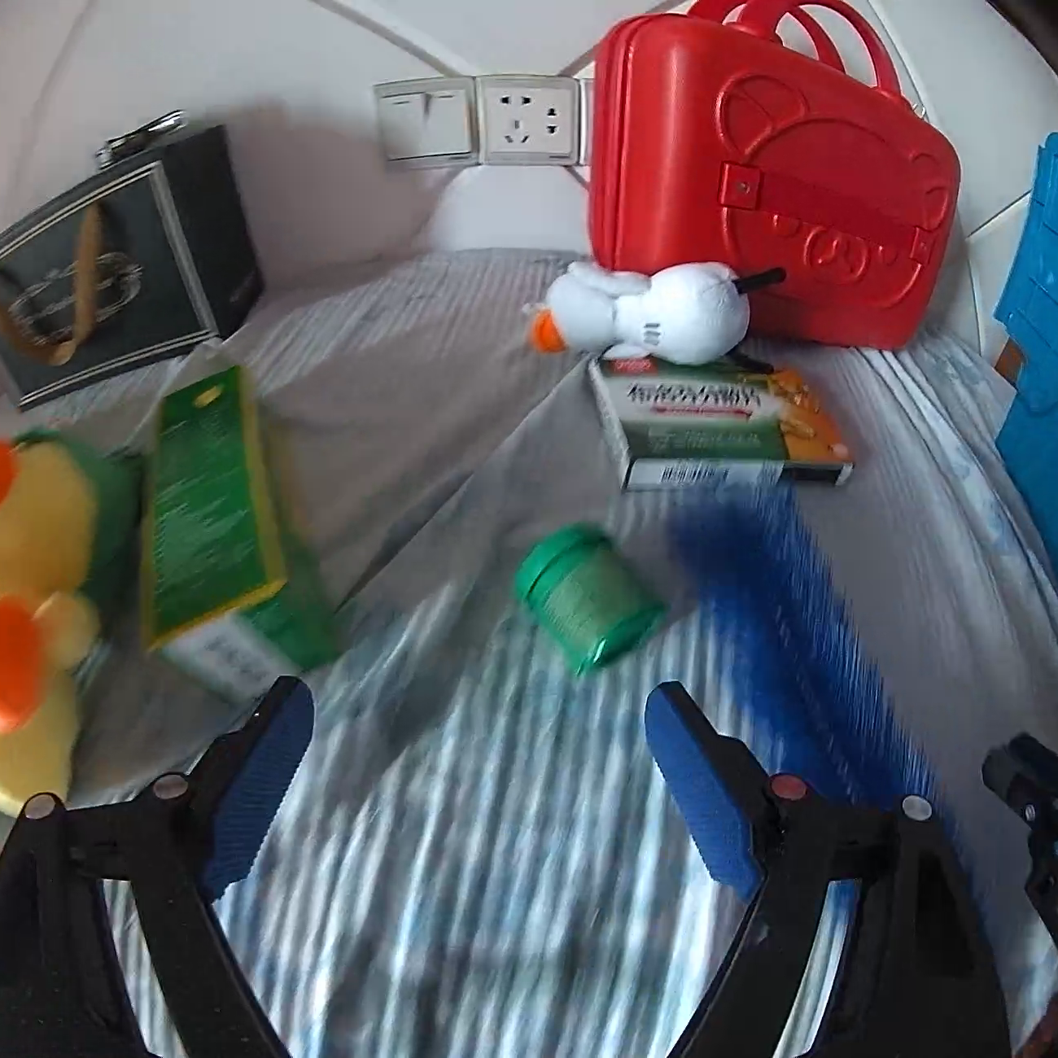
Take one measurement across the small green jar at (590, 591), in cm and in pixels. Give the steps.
Physical size ~ 3.8 cm
Edge pixels: (541, 629), (630, 562)
Apparent size = sqrt((630 - 541)**2 + (629 - 562)**2) = 111 px
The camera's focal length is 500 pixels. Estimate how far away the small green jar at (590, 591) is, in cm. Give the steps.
Depth = focal length * physical size / apparent size = 500 * 3.8 / 111 = 17.1 cm
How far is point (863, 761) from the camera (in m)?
0.14
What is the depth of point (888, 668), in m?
0.16
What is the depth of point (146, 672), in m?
0.18
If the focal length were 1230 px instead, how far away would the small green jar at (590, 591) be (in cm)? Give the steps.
Depth = focal length * physical size / apparent size = 1230 * 3.8 / 111 = 42.1 cm
